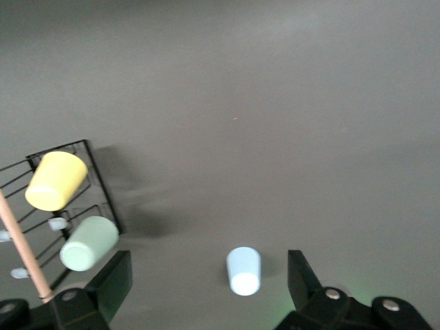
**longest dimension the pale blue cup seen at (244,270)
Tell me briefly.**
About 10.6 centimetres.

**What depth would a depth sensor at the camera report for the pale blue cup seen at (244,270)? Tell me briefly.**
Depth: 54.4 centimetres.

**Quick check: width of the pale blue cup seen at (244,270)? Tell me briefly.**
The pale blue cup seen at (244,270): about 7.2 centimetres.

